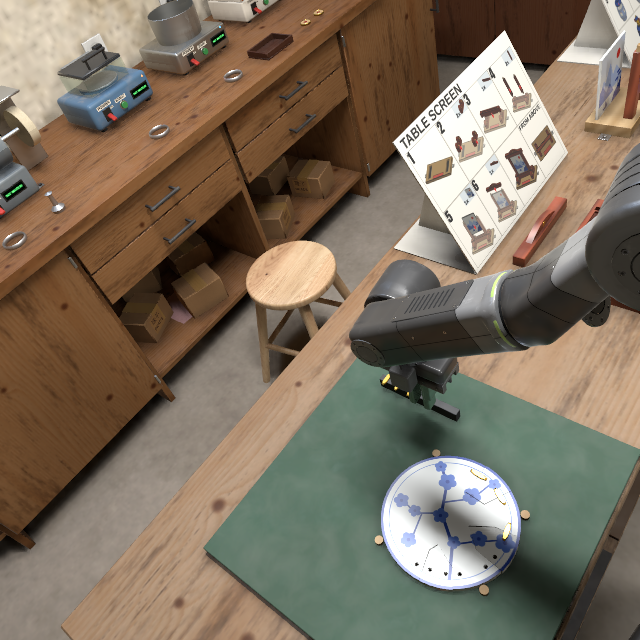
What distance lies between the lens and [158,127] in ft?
6.092

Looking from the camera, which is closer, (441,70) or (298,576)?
(298,576)

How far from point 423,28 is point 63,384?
209.6cm

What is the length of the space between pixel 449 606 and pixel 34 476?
4.859 ft

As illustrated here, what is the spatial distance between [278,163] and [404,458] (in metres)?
1.997

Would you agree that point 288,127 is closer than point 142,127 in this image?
No

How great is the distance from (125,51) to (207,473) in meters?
1.873

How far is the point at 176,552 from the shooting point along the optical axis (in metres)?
0.898

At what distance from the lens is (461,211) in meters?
1.114

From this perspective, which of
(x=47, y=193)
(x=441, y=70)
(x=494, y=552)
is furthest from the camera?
(x=441, y=70)

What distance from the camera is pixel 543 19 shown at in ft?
9.449

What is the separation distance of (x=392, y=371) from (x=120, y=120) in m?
1.585

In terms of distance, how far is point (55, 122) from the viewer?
2091 millimetres

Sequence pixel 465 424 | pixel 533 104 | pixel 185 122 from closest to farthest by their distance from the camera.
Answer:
pixel 465 424, pixel 533 104, pixel 185 122

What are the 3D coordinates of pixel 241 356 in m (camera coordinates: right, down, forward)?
(-0.302, 0.140, 2.260)

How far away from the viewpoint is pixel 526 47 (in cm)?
303.0

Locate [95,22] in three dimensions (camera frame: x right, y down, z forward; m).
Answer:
(-0.806, -1.068, 2.111)

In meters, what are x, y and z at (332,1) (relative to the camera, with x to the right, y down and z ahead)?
(0.048, -1.220, 2.252)

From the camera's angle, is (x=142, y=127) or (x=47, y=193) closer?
(x=47, y=193)

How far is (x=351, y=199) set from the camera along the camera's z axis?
9.069 feet

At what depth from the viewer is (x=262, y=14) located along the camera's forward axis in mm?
2331

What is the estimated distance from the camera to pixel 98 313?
5.846 ft

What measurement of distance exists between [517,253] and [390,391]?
1.240 feet
